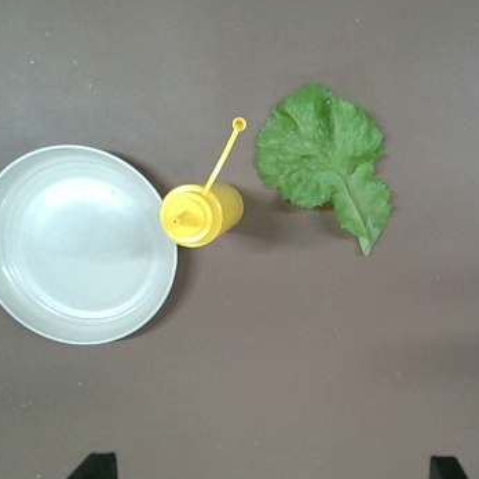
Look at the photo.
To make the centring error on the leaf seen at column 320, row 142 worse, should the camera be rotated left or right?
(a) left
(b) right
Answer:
(a)
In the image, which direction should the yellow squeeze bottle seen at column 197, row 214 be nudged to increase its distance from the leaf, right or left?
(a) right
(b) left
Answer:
(b)
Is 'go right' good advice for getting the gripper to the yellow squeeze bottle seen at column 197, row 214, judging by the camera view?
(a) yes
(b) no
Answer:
(b)
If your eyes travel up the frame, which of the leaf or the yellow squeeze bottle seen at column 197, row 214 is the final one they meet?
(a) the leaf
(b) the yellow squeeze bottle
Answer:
(a)
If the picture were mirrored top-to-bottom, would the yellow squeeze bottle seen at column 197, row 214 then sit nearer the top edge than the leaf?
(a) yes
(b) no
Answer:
(a)
